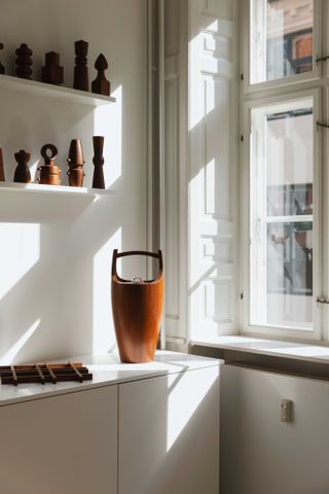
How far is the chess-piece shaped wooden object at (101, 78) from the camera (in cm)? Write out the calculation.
Edge pixels: (101, 53), (100, 95)
Actual size ~ 20.2 cm
Size in the image = sqrt((101 - 100)**2 + (95 - 53)**2) = 42 px
Focal length ~ 660 px
Depth = focal length * actual size / size in the image = 660 * 20.2 / 42 = 317.4 cm
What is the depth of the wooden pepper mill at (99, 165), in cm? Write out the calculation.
Edge pixels: (98, 135), (98, 189)
Actual size ~ 25.7 cm
Size in the image = 189 - 135 = 54 px
Depth = focal length * actual size / size in the image = 660 * 25.7 / 54 = 314.1 cm
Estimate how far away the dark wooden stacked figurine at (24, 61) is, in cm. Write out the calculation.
Edge pixels: (23, 43), (23, 78)
Actual size ~ 15.6 cm
Size in the image = 78 - 43 = 35 px
Depth = focal length * actual size / size in the image = 660 * 15.6 / 35 = 294.2 cm
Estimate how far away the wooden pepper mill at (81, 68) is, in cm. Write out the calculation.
Edge pixels: (80, 40), (80, 90)
Actual size ~ 24.1 cm
Size in the image = 90 - 40 = 50 px
Depth = focal length * actual size / size in the image = 660 * 24.1 / 50 = 318.1 cm
